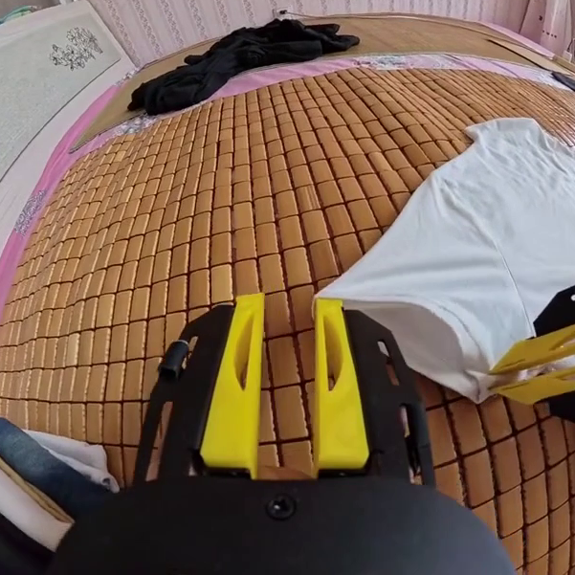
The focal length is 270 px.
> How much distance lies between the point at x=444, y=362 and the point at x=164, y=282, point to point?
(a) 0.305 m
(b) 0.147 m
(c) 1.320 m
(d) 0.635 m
(a)
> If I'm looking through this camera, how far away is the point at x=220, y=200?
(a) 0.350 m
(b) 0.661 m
(a)
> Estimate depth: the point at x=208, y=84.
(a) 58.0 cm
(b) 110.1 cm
(a)
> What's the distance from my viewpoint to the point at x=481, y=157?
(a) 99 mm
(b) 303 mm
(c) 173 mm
(b)
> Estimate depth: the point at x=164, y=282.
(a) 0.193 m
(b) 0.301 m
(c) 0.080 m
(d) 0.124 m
(b)
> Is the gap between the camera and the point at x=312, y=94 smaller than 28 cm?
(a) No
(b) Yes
(a)
